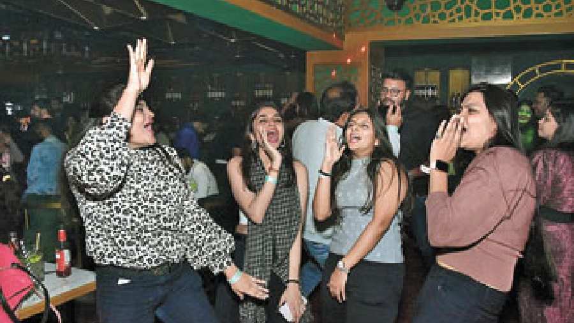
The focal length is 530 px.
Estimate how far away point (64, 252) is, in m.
2.674
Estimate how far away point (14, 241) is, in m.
2.400
